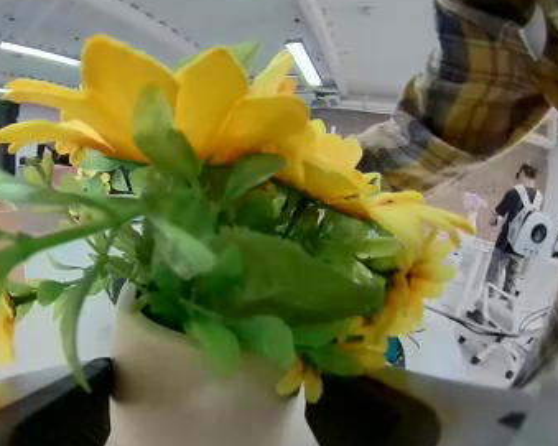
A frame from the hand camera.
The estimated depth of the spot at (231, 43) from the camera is 3.2 m.
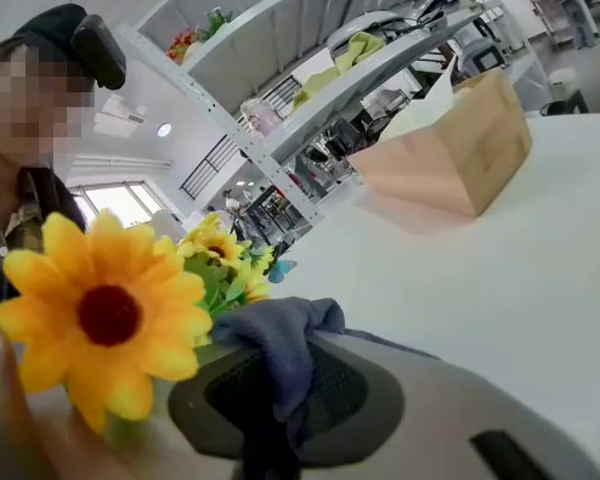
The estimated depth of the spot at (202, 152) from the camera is 5.9 m.
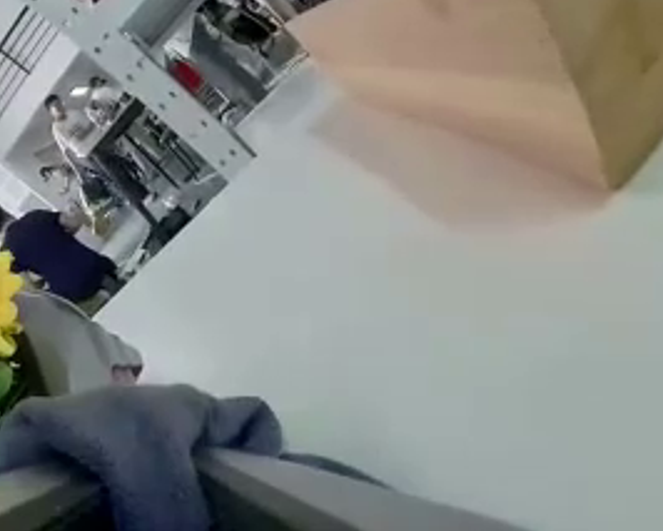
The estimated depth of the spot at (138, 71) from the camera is 0.4 m.
